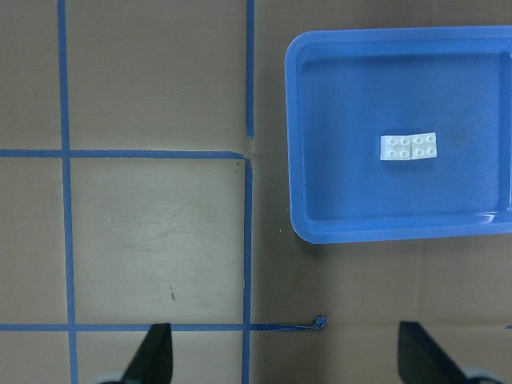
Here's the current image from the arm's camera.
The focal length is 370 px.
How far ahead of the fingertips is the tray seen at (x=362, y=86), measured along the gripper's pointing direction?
Still 13.8 inches.
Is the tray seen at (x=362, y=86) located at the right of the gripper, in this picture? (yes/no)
Yes.
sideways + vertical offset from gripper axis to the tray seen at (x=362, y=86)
Shift 5.0 inches to the right and 6.5 inches up.
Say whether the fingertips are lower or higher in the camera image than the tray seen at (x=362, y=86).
The fingertips are lower in the camera image.
